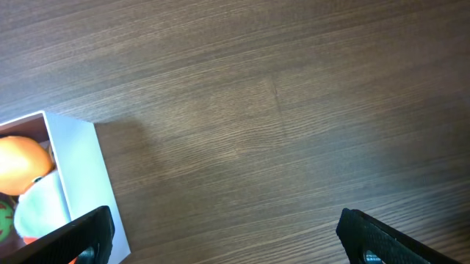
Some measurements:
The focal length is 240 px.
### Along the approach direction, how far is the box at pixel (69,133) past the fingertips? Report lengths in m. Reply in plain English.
The remaining forward travel before the fingers are even with the box at pixel (69,133) is 0.17 m.

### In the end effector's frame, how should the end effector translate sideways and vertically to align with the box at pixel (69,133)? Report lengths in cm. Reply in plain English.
Aligning the claw with the box at pixel (69,133) in the tool frame takes 19 cm left and 4 cm down.

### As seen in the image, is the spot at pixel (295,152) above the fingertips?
Yes.

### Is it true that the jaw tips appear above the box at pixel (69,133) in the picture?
No.

